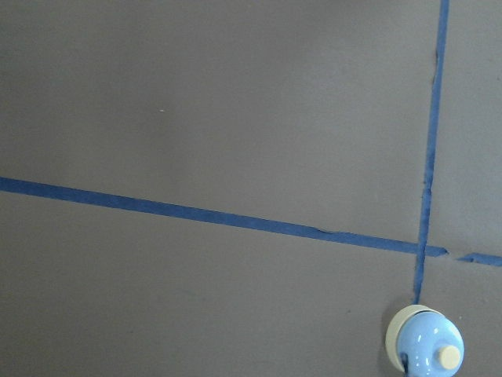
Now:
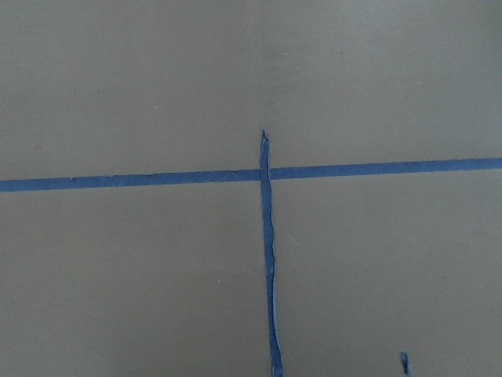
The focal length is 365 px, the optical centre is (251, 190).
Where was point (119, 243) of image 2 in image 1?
out of view
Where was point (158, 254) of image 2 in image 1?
out of view
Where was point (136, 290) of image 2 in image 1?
out of view
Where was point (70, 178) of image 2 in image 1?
out of view
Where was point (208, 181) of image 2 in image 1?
out of view
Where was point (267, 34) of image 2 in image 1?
out of view
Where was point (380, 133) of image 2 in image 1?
[105, 157]
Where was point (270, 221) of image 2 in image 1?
out of view
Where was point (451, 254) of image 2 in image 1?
[149, 309]
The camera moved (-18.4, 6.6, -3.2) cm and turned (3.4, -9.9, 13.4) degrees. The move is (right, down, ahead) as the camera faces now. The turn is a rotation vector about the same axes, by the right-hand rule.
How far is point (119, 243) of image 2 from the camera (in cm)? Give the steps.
Same point in image 1: out of view, so can't triangulate
Depth by eye ~ 31.5 cm
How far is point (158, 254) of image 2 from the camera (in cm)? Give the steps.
Same point in image 1: out of view, so can't triangulate
Depth by eye ~ 31.5 cm
